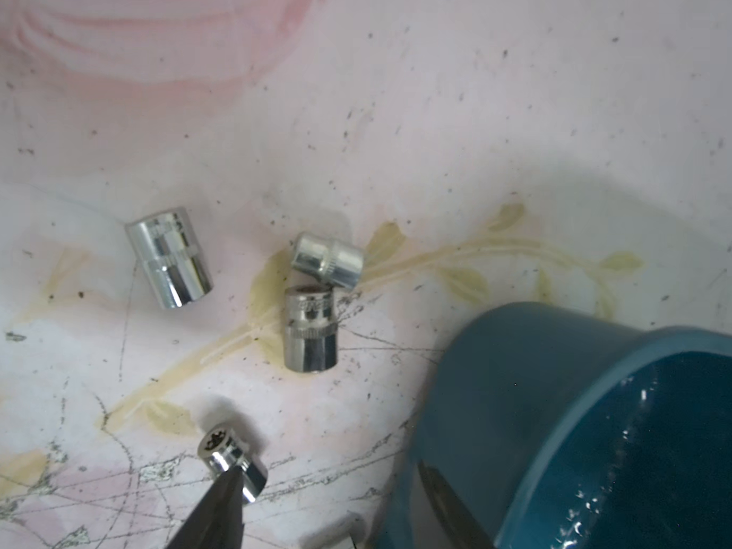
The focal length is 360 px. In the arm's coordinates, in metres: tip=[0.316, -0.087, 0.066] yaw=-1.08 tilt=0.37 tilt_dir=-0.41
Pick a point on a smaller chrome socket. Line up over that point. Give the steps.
Smaller chrome socket: pixel (224, 453)
Spot straight below the gripper: (291, 391)
Offset right in the image ≈ -0.027 m
Offset up in the image ≈ -0.013 m
Image right, in the arm's axes = (cos(yaw), sin(yaw)) = (cos(-1.08), sin(-1.08)) = (0.471, -0.882)
Image up, in the arm's axes = (-sin(yaw), cos(yaw)) = (0.882, 0.471)
Move = offset right × image right + offset up × image up = -0.027 × (0.471, -0.882) + (-0.013) × (0.882, 0.471) = (-0.024, 0.018) m
New position = tip + move = (0.316, -0.087) + (-0.024, 0.018) = (0.292, -0.069) m
Length of the move = √((-0.024)² + 0.018²) = 0.030 m
Lined up already (within 0.02 m)? 0.030 ≥ 0.02, so no
